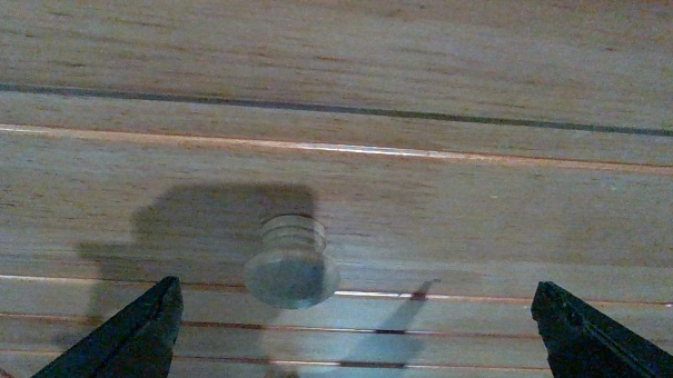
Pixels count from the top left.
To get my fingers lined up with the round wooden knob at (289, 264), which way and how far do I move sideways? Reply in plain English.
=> For the round wooden knob at (289, 264): 1.5cm left.
